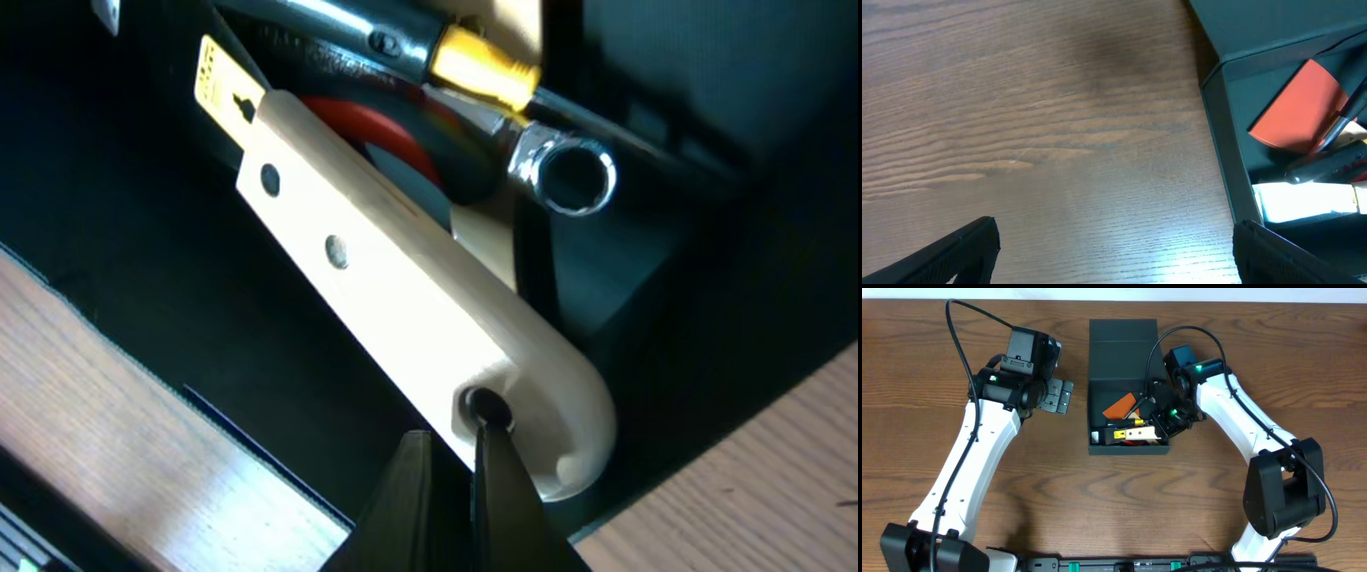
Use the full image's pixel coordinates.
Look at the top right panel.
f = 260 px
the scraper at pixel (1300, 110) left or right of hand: Right
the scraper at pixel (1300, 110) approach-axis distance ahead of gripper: 17.1 centimetres
